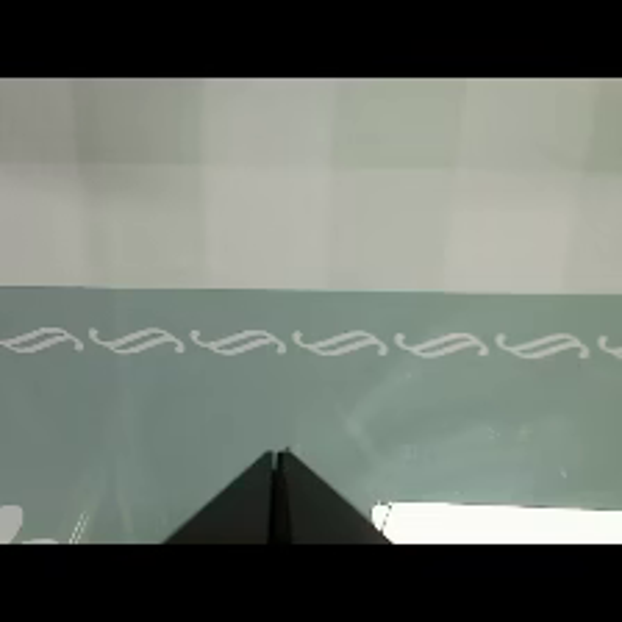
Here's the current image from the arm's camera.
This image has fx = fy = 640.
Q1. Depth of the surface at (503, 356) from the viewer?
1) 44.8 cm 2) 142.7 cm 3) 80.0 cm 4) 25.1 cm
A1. 4

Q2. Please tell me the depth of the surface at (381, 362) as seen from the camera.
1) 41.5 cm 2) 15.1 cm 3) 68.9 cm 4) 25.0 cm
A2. 4

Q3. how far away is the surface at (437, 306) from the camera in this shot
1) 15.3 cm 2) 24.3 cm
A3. 2

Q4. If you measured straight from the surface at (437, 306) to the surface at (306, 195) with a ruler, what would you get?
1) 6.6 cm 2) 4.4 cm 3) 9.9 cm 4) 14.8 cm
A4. 1

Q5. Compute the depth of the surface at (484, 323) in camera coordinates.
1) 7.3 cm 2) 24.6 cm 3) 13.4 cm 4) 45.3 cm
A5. 2

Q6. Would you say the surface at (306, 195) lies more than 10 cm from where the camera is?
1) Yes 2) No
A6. 1

